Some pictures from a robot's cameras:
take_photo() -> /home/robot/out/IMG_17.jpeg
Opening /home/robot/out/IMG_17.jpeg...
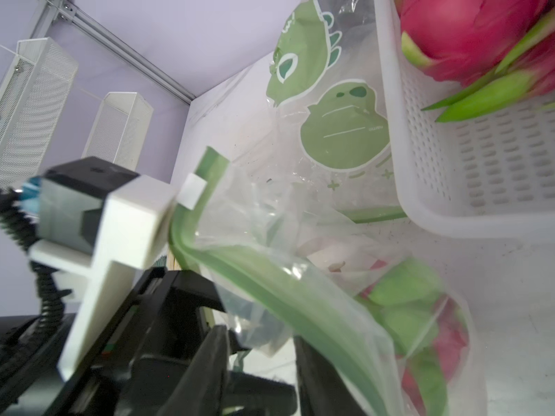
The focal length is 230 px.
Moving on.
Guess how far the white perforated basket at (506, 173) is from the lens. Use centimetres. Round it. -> Approximately 25 cm.
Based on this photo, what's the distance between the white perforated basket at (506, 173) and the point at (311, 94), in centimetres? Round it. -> Approximately 22 cm.
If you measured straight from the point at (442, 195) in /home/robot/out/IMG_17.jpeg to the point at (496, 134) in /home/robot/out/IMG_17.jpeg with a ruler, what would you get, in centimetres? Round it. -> Approximately 9 cm.
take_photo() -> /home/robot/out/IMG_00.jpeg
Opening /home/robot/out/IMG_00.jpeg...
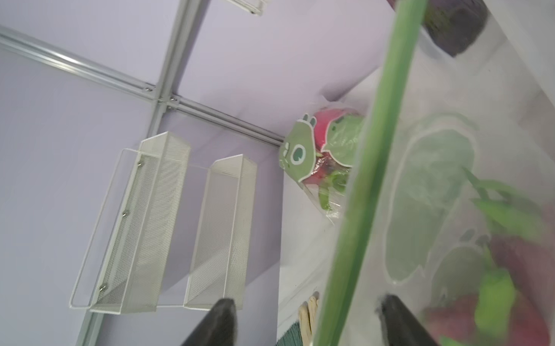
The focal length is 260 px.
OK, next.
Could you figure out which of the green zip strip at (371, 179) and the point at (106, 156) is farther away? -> The point at (106, 156).
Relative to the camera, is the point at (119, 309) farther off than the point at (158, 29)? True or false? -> False.
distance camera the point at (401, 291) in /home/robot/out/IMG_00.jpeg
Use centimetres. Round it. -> Approximately 28 cm.
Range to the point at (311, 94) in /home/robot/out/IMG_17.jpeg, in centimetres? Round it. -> Approximately 31 cm.
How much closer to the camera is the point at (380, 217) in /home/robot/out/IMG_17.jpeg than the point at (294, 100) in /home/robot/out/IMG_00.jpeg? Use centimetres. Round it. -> 44 cm.
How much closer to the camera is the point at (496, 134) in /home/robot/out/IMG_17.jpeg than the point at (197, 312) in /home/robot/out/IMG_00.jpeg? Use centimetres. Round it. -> 37 cm.
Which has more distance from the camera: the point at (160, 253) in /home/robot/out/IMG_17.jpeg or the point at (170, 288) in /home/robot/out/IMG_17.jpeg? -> The point at (170, 288) in /home/robot/out/IMG_17.jpeg.
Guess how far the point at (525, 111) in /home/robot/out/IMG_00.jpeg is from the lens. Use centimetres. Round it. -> Approximately 29 cm.
